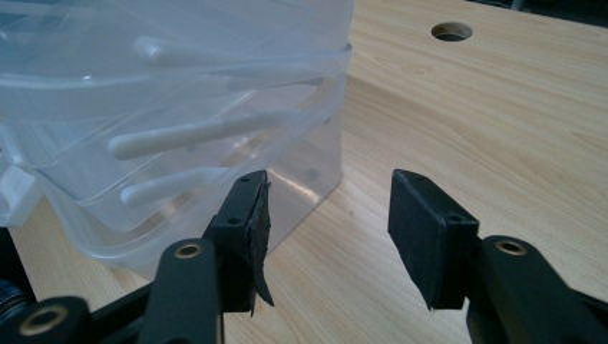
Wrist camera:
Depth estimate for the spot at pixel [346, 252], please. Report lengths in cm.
23.3 centimetres.
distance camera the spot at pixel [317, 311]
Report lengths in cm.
21.0 centimetres.
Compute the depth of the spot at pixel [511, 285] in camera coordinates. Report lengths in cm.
5.6 centimetres.
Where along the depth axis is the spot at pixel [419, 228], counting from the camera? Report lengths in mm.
81 millimetres.
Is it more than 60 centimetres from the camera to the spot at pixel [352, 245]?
No.
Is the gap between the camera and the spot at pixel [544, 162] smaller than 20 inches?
Yes.
